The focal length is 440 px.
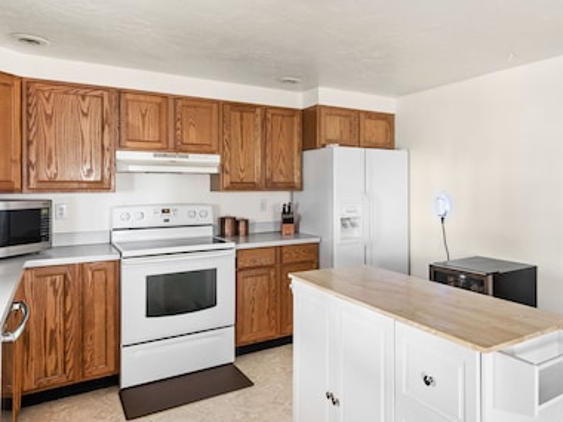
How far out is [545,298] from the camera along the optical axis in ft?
9.54

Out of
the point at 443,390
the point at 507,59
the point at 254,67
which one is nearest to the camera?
the point at 443,390

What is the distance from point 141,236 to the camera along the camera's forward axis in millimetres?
3848

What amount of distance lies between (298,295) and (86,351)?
1.87 m

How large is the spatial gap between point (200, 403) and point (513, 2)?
9.97 feet

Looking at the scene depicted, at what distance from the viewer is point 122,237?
12.4 feet

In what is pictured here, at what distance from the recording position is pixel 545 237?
9.48ft

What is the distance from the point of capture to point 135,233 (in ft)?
12.5

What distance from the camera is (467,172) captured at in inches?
139

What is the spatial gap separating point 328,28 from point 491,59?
132cm

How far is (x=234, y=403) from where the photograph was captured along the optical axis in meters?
3.03

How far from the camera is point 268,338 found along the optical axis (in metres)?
3.88

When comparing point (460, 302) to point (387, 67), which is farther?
point (387, 67)

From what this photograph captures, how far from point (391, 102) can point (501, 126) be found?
4.54ft

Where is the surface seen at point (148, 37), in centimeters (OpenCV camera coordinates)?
(-81, -110, 287)

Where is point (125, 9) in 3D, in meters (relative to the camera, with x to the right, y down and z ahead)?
(-0.81, -1.07, 2.42)

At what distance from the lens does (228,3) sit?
7.39 feet

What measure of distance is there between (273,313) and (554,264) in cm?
229

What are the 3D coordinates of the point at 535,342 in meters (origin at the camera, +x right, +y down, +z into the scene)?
(0.83, 0.43, 1.34)

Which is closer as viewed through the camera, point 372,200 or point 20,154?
point 20,154

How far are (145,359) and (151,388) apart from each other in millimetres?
205

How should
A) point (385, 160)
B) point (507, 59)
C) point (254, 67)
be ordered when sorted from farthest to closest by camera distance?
point (385, 160), point (254, 67), point (507, 59)

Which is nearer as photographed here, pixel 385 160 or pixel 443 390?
pixel 443 390
